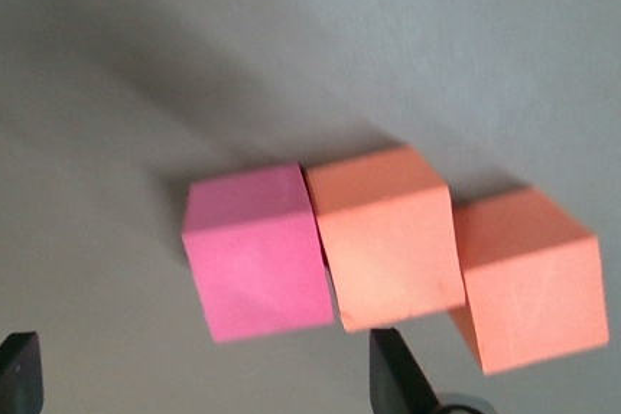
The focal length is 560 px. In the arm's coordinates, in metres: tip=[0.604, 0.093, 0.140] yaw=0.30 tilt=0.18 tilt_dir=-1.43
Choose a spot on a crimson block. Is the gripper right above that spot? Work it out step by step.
Crimson block: pixel (256, 253)
Where the gripper would land: (227, 169)
Offset right in the picture ≈ 0.015 m
Offset up in the picture ≈ -0.019 m
Picture right, in the arm's axes = (cos(yaw), sin(yaw)) = (cos(0.30), sin(0.30)) = (0.955, 0.296)
Picture up, in the arm's axes = (-sin(yaw), cos(yaw)) = (-0.296, 0.955)
Move = offset right × picture right + offset up × picture up = 0.015 × (0.955, 0.296) + (-0.019) × (-0.296, 0.955) = (0.020, -0.014) m
Target = tip + move = (0.604, 0.093) + (0.020, -0.014) = (0.624, 0.079) m
Distance to move = √(0.020² + (-0.014)²) = 0.024 m
Lined up (within 0.02 m)? 0.024 ≥ 0.02, so no
